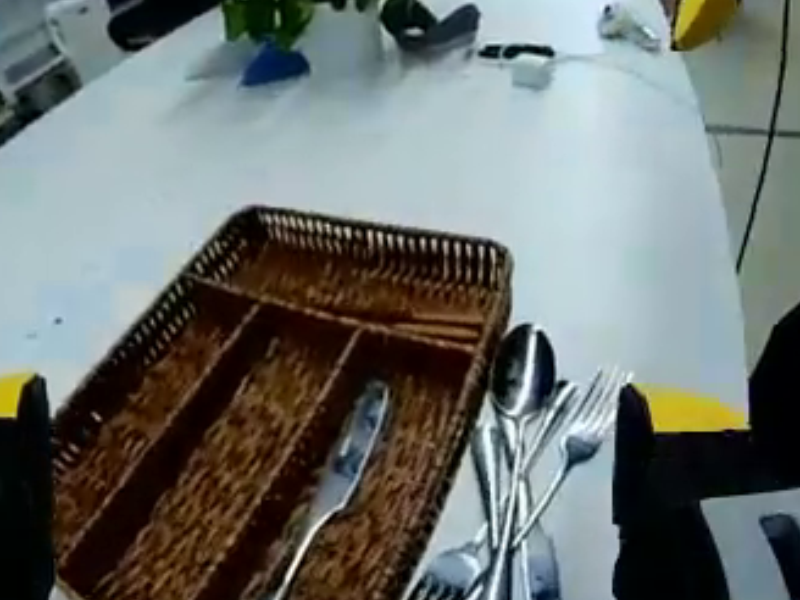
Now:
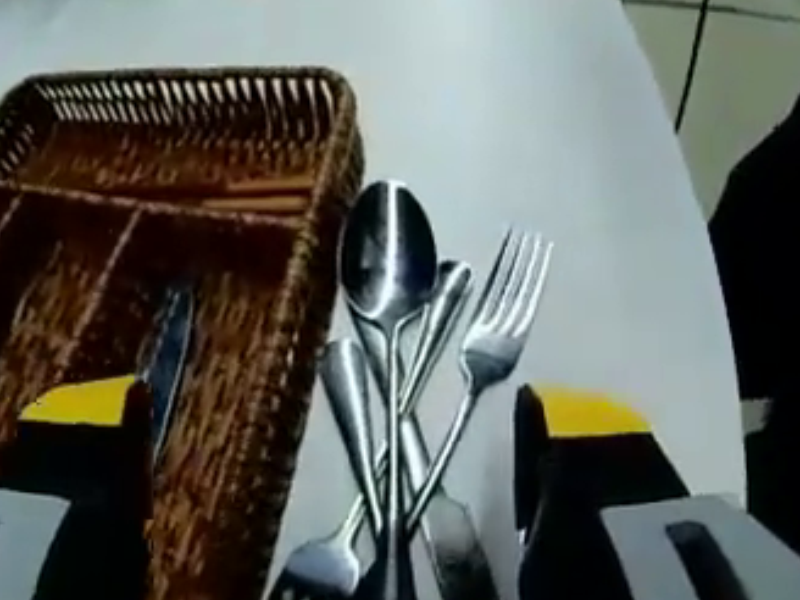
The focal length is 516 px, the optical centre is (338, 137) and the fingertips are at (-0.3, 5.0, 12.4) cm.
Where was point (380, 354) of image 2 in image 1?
[510, 436]
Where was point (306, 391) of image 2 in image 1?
[460, 455]
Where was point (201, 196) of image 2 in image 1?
[392, 319]
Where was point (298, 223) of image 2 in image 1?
[474, 349]
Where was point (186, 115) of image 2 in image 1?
[383, 257]
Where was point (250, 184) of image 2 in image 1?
[430, 315]
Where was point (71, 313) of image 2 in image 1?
[289, 392]
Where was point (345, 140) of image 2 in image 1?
[505, 294]
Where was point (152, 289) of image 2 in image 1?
[352, 380]
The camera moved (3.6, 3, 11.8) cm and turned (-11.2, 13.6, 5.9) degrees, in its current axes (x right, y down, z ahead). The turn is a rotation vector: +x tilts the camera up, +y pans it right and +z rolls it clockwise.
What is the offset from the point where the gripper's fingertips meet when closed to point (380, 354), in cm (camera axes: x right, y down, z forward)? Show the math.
Match in image 1: (510, 436)
Lens distortion: too large to triangulate
Depth by eye ~ 20.4 cm
Right of the camera ~ 1.8 cm
Down from the camera ~ 9.2 cm
Offset = (right, down, depth) - fingertips = (1.8, 9.2, 20.4) - (-0.3, 5.0, 12.4) = (2.1, 4.2, 8.0) cm
Between the fingers? no
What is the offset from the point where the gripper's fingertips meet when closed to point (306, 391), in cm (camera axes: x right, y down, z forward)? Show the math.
Match in image 1: (460, 455)
Lens distortion: too large to triangulate
Depth by eye ~ 18.8 cm
Right of the camera ~ -1.3 cm
Down from the camera ~ 10.1 cm
Offset = (right, down, depth) - fingertips = (-1.3, 10.1, 18.8) - (-0.3, 5.0, 12.4) = (-1.0, 5.1, 6.4) cm
Between the fingers? no
